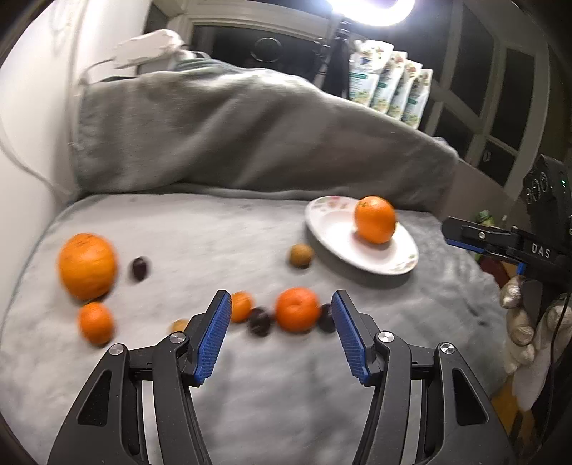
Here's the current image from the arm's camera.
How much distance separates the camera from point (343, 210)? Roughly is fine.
359 mm
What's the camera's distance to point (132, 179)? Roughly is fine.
292 mm
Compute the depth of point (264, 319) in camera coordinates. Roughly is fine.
178 mm
